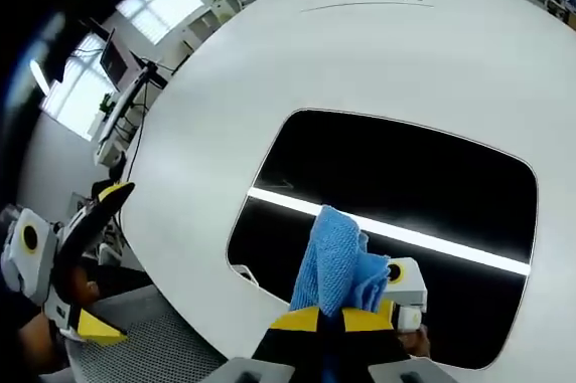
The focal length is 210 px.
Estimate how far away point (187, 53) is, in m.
2.53
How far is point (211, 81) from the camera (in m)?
0.31
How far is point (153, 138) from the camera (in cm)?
34.0
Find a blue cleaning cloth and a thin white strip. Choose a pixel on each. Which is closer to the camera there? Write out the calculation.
Blue cleaning cloth: at (339, 275), depth ≈ 9.8 cm
Thin white strip: at (406, 235), depth ≈ 12.6 cm
Compare the depths: 9.8 < 12.6
Closer to the camera: blue cleaning cloth
